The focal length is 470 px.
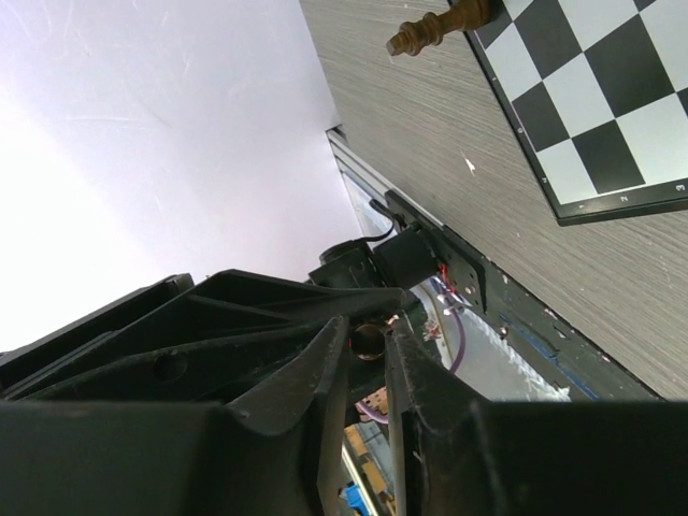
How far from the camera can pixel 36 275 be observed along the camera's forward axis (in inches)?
26.73

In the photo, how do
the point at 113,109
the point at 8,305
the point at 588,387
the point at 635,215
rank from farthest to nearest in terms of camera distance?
the point at 8,305 > the point at 113,109 > the point at 588,387 > the point at 635,215

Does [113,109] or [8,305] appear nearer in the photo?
[113,109]

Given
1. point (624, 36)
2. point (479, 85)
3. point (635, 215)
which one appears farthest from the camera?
point (479, 85)

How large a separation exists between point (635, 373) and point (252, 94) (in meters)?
0.58

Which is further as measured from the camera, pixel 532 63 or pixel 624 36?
pixel 532 63

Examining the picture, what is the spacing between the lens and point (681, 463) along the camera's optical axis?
29 mm

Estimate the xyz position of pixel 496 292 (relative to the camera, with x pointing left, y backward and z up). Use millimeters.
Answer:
(-149, -446, -34)

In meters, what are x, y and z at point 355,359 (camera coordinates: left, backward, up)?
(-0.004, -0.157, -0.034)

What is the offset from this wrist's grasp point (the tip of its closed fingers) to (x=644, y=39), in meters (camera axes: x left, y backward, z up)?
(-0.103, -0.013, 0.100)

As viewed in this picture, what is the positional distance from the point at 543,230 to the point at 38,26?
1.911ft

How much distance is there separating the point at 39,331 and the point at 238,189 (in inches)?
14.29

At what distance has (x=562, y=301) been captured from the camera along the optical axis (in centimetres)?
34.1

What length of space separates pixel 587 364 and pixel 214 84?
0.57 metres

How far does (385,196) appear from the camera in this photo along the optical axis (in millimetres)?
594

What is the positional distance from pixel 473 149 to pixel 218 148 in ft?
1.46

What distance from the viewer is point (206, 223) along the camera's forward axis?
0.74 m

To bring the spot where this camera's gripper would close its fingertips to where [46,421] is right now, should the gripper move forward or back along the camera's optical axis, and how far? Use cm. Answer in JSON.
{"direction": "back", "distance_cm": 11.5}

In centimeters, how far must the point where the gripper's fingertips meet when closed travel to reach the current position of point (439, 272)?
39.9

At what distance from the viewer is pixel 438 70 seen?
0.34 m

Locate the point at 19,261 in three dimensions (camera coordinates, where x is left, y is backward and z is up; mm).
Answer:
(442, -660, -5)

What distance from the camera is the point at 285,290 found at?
180 millimetres

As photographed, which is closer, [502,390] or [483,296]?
[483,296]

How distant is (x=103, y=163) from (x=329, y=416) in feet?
2.16

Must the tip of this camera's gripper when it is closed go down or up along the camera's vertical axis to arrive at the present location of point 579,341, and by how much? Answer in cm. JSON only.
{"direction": "down", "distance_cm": 4.4}

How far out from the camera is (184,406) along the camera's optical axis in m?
0.04

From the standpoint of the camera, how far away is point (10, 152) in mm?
592
